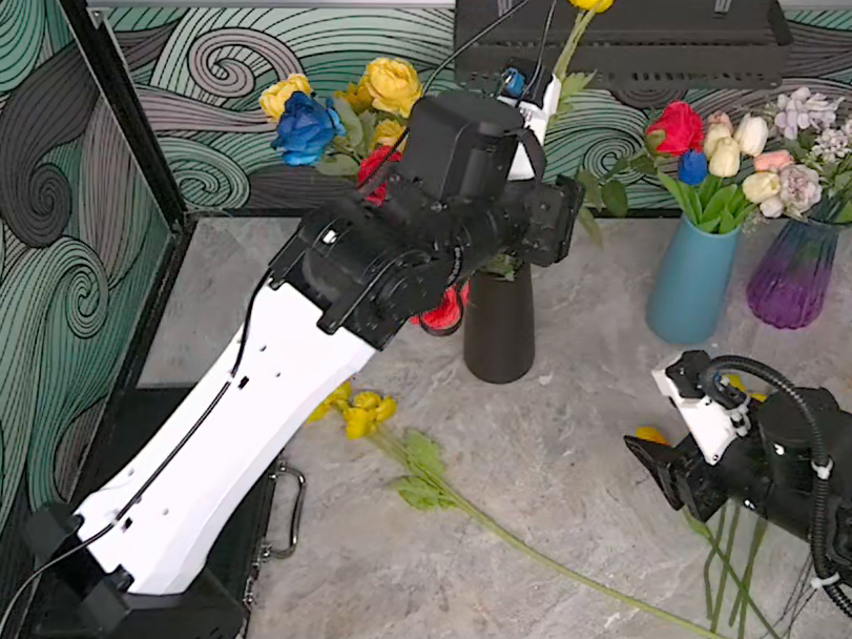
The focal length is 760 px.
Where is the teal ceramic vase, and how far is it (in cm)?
(692, 274), 96.6 cm
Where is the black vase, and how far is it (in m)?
(498, 335), 1.012 m
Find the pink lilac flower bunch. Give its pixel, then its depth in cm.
(850, 156), 90.6 cm
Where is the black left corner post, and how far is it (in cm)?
(124, 106), 108.7 cm
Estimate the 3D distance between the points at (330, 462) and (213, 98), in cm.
56.0
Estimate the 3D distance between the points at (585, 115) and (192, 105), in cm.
58.1
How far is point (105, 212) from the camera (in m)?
1.07
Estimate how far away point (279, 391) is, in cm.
42.4
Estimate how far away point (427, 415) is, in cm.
100.3
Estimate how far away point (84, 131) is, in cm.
102.7
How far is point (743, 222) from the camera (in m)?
0.93
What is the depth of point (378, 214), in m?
0.48
